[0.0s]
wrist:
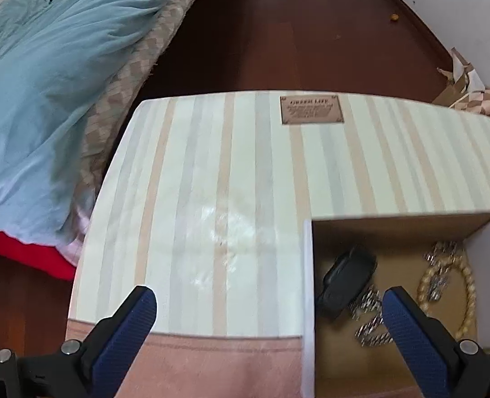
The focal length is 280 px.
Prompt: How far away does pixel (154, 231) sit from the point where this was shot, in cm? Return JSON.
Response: {"estimate_cm": 27.6}

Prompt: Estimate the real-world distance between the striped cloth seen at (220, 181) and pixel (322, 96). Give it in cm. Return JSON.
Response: {"estimate_cm": 17.1}

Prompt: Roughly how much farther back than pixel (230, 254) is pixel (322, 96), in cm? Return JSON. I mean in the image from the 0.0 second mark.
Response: {"estimate_cm": 7.6}

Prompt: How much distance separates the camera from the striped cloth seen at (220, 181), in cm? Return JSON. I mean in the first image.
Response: {"estimate_cm": 29.2}

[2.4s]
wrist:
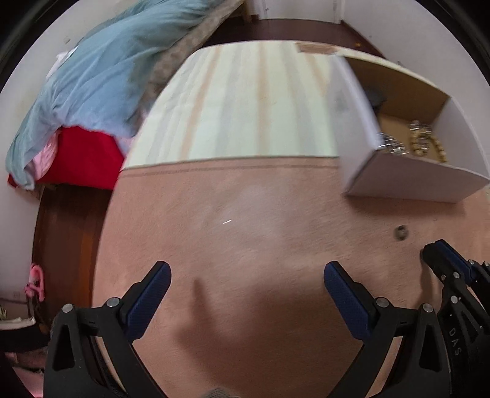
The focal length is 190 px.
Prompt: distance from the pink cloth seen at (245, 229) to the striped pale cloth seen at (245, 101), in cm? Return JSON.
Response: {"estimate_cm": 15.3}

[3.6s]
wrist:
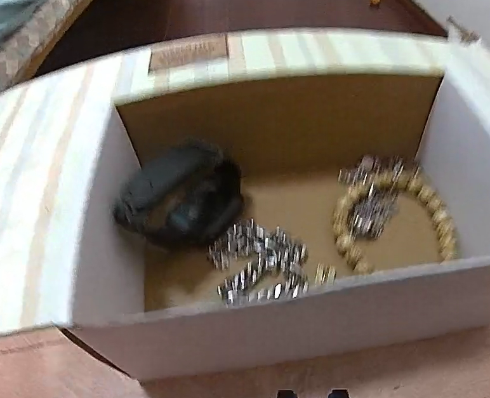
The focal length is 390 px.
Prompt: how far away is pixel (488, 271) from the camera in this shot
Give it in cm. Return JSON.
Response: {"estimate_cm": 11.1}

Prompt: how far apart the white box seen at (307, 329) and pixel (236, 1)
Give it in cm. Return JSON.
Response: {"estimate_cm": 177.0}

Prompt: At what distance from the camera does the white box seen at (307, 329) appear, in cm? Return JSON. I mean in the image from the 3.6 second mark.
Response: {"estimate_cm": 13.2}

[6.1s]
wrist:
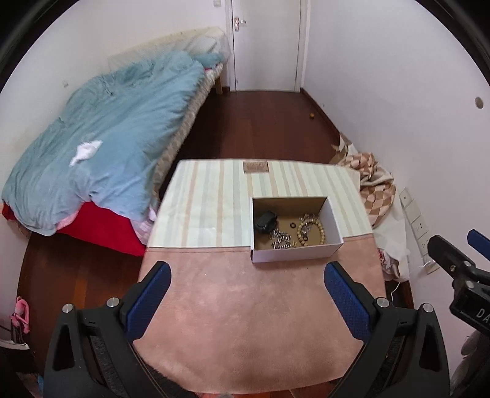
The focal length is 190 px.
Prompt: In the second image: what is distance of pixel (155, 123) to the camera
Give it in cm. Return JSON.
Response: {"estimate_cm": 21.4}

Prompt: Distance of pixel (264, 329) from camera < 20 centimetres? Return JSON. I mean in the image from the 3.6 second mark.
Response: {"estimate": true}

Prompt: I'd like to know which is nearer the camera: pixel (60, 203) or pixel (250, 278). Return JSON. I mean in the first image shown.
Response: {"estimate": "pixel (250, 278)"}

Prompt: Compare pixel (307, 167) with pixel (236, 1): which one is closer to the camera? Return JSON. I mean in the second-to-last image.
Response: {"estimate": "pixel (307, 167)"}

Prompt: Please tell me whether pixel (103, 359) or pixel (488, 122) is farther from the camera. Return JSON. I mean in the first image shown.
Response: {"estimate": "pixel (488, 122)"}

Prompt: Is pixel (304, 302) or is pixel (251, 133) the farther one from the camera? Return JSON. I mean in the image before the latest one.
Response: {"estimate": "pixel (251, 133)"}

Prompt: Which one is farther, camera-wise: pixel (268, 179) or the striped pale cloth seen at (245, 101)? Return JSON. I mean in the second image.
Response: {"estimate": "striped pale cloth seen at (245, 101)"}

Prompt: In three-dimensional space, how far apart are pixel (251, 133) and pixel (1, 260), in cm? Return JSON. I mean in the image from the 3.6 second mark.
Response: {"estimate_cm": 18.1}

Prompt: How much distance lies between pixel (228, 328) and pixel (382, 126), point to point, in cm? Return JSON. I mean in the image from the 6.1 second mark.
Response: {"estimate_cm": 120.4}

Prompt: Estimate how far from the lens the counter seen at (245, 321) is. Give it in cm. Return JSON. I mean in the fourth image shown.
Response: {"estimate_cm": 31.1}

